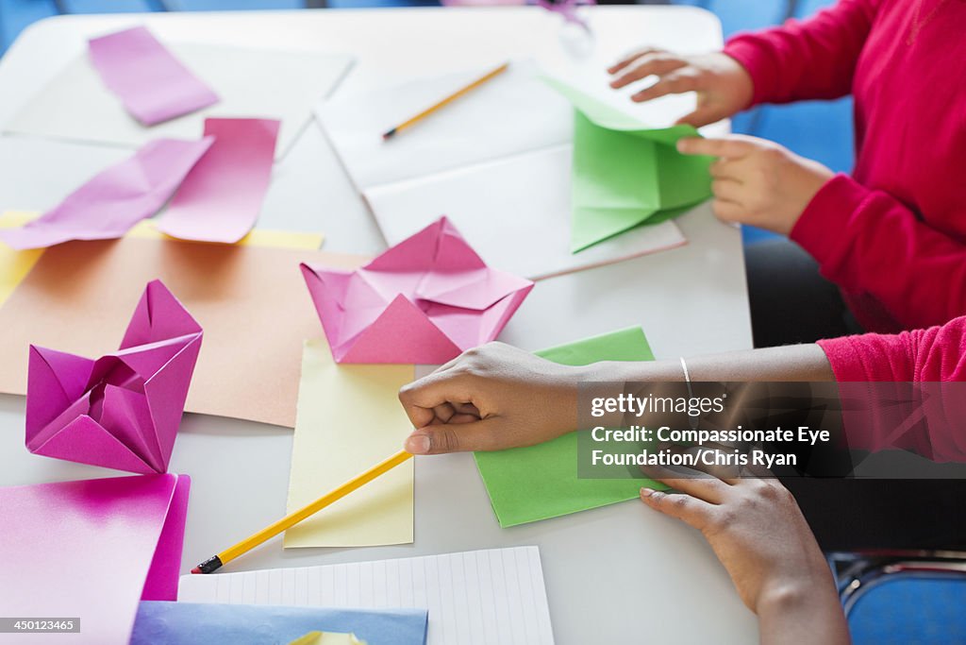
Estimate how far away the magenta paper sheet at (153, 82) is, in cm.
100.7
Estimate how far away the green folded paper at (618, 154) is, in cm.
87.2
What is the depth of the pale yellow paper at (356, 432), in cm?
66.3
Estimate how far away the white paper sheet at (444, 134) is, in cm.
95.0
